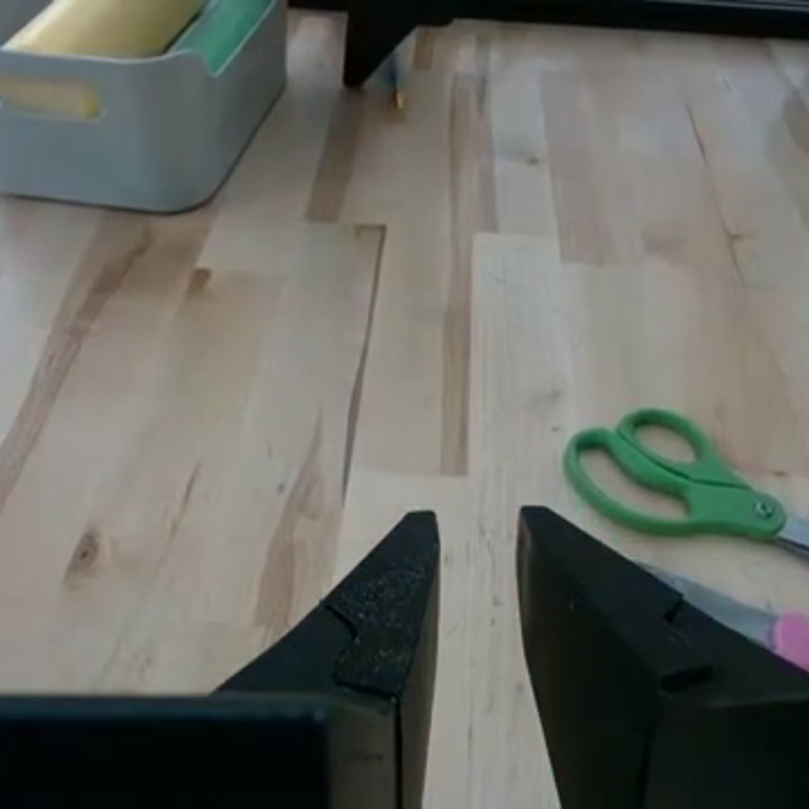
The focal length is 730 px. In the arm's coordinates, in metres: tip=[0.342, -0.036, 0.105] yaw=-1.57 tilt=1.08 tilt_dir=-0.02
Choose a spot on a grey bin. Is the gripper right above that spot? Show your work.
Grey bin: pixel (142, 158)
Spot straight below the gripper: (432, 778)
Gap right in the picture ≈ -0.134 m
Gap up in the picture ≈ 0.260 m
Picture right, in the arm's axes = (cos(yaw), sin(yaw)) = (cos(-1.57), sin(-1.57)) = (0.001, -1.000)
Picture up, in the arm's axes = (-sin(yaw), cos(yaw)) = (1.000, 0.001)
Move = gap right × picture right + gap up × picture up = -0.134 × (0.001, -1.000) + 0.260 × (1.000, 0.001) = (0.260, 0.134) m
Target = tip + move = (0.342, -0.036) + (0.260, 0.134) = (0.602, 0.098) m
Distance to move = √(0.260² + 0.134²) = 0.292 m
Lined up (within 0.02 m)? 0.292 ≥ 0.02, so no
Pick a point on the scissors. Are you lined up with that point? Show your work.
Scissors: pixel (731, 508)
Spot straight below the gripper: (432, 778)
Gap right in the picture ≈ 0.108 m
Gap up in the picture ≈ 0.087 m
Picture right, in the arm's axes = (cos(yaw), sin(yaw)) = (cos(-1.57), sin(-1.57)) = (0.001, -1.000)
Picture up, in the arm's axes = (-sin(yaw), cos(yaw)) = (1.000, 0.001)
Move = gap right × picture right + gap up × picture up = 0.108 × (0.001, -1.000) + 0.087 × (1.000, 0.001) = (0.087, -0.108) m
Target = tip + move = (0.342, -0.036) + (0.087, -0.108) = (0.429, -0.144) m
Distance to move = √(0.087² + (-0.108)²) = 0.139 m
Lined up (within 0.02 m)? 0.139 ≥ 0.02, so no
